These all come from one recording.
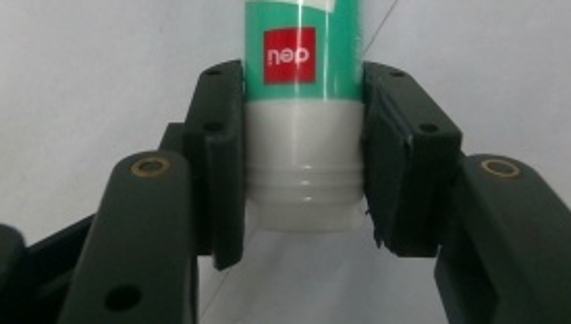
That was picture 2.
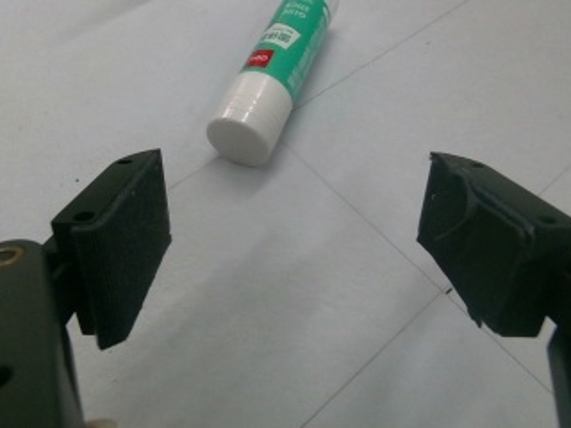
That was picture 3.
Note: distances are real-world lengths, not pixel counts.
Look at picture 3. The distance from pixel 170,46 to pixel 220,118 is 7.9 cm.
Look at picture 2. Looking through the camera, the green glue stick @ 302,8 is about 8.3 cm away.
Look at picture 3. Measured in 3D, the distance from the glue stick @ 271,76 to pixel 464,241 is 9.1 cm.
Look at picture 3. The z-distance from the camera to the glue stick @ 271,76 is 14.4 cm.
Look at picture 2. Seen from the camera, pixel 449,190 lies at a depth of 8.0 cm.
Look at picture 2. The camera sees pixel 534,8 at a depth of 12.2 cm.
